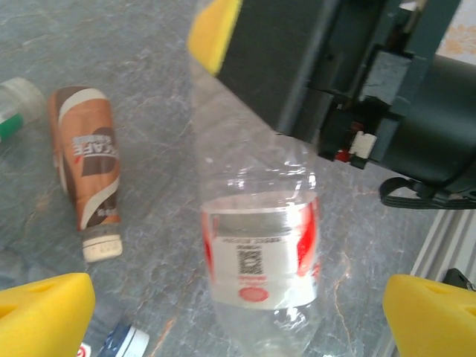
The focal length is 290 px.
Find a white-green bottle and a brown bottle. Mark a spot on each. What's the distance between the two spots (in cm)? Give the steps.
White-green bottle: pixel (22, 100), depth: about 27.2 cm
Brown bottle: pixel (86, 159), depth: about 25.9 cm
Offset in the image plane: about 8.8 cm
Depth offset = 27.2 - 25.9 = 1.3 cm
Straight-line distance = sqrt(offset in the image plane^2 + depth offset^2) = sqrt(8.8^2 + 1.3^2) = 8.9 cm
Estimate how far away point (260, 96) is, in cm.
11.0
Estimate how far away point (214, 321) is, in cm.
28.8
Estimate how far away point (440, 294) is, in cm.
7.5
